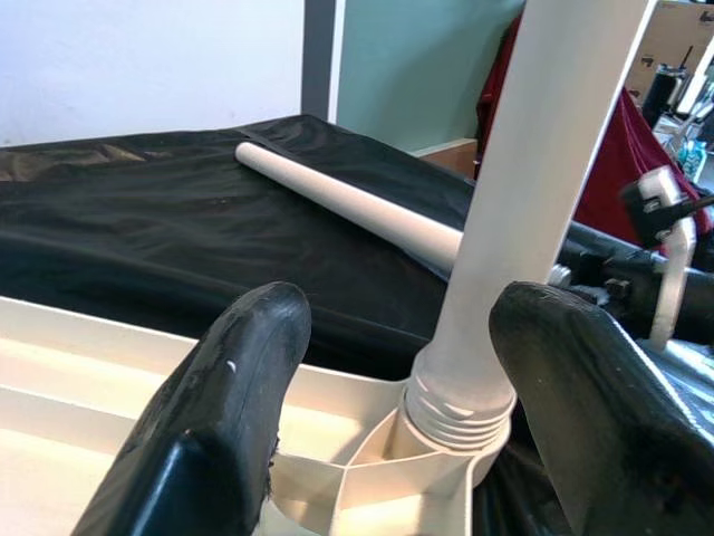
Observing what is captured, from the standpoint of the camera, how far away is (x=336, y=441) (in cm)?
21.8

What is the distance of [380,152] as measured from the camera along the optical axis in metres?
0.611

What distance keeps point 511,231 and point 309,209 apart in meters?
0.316

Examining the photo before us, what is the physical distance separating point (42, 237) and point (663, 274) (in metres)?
0.417

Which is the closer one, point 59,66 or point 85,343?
point 85,343

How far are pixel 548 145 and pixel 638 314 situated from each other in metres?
0.188

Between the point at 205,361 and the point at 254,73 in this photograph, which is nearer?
the point at 205,361

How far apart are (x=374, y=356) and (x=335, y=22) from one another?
0.764 m

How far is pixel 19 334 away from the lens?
0.238 m

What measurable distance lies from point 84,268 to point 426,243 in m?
0.255

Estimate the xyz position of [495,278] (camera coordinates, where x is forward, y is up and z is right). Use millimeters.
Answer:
(168, -4, 49)

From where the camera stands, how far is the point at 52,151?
0.470m

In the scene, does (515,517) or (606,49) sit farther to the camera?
(515,517)

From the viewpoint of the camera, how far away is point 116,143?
512 mm

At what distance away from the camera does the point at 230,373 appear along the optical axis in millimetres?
64

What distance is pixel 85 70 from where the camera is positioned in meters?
0.567

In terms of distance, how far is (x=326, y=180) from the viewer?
0.452 metres

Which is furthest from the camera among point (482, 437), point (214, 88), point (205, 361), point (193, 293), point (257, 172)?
point (214, 88)

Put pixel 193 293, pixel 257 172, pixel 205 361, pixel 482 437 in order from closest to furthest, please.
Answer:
pixel 205 361, pixel 482 437, pixel 193 293, pixel 257 172

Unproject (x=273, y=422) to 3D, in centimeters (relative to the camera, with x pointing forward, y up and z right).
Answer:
(7.8, -2.7, -1.6)

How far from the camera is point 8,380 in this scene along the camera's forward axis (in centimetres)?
22.0

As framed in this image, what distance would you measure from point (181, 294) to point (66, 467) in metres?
0.117

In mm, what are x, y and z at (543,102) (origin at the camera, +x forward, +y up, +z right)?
(136, 50, 54)
